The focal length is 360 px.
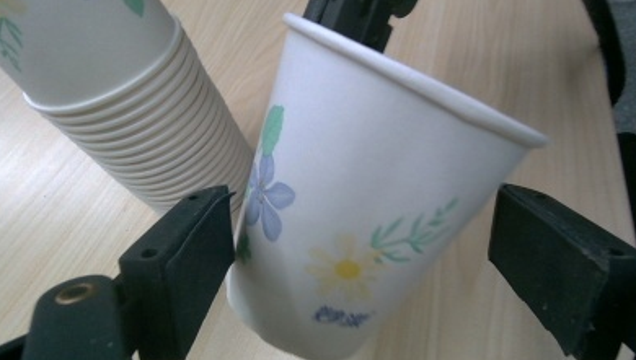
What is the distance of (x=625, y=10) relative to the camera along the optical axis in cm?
121.5

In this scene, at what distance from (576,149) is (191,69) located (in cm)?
21.2

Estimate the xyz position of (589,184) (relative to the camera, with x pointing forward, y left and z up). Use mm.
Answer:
(183, -145, -3)

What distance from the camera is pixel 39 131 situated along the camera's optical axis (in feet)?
1.036

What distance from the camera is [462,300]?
16.3cm

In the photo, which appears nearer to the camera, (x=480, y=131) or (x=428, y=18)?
(x=480, y=131)

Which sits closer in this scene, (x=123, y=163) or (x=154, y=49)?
(x=154, y=49)

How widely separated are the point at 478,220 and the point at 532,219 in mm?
114

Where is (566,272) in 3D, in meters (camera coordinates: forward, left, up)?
(0.067, -0.048, -0.018)

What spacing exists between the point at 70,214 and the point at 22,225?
37mm

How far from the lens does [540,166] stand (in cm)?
19.5

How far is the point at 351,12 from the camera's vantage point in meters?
0.106

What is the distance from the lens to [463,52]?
26.4 centimetres

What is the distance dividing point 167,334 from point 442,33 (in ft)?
0.960

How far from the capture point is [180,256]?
66 mm

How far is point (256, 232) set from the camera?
8.5cm

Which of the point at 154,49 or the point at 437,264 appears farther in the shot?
the point at 437,264

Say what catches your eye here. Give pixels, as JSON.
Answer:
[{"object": "white paper cup", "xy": [366, 207]}]
